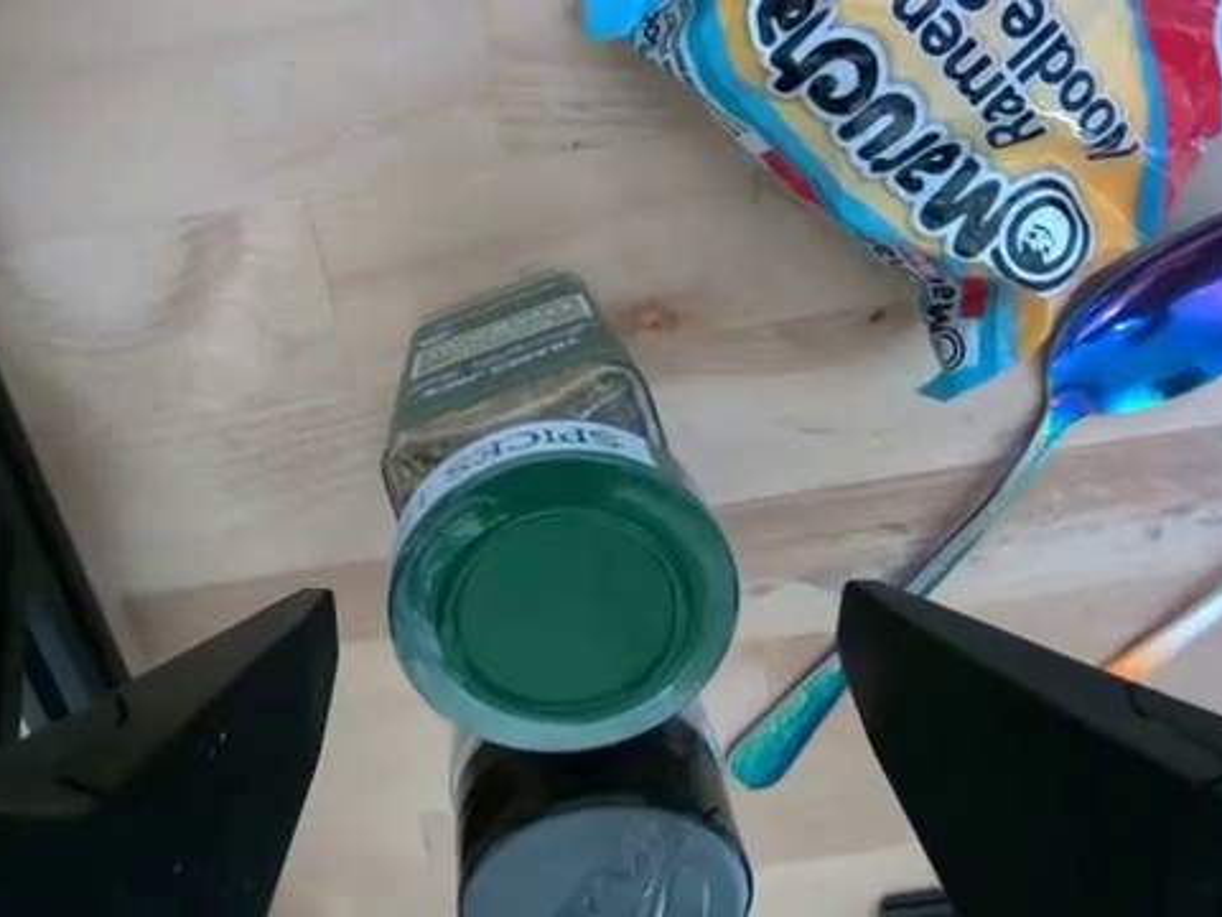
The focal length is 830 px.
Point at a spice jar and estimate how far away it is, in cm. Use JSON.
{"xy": [563, 571], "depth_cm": 10.3}
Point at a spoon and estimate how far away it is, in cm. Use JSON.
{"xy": [1202, 296], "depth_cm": 17.3}
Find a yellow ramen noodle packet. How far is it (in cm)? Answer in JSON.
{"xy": [989, 126], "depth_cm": 13.9}
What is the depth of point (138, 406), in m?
0.204
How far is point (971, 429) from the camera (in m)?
0.207
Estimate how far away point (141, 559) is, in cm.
22.1
